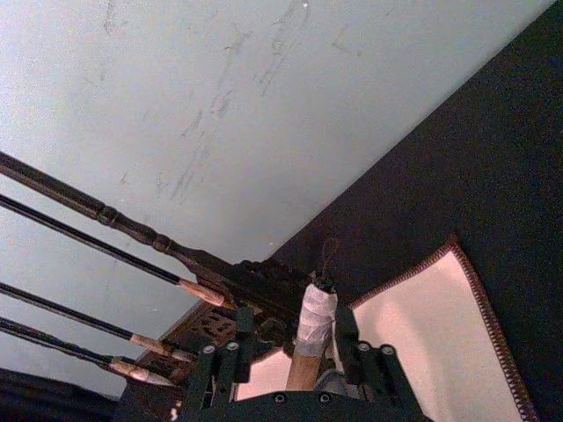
Between the surface at (485, 275) and the taped cap at (314, 321), how far is it?

around 12.7 centimetres

From this vantage point, how far off is the taped cap at (314, 321)?

around 14.3 centimetres

What distance separates the surface at (122, 101) from the camera?

around 35.4 centimetres

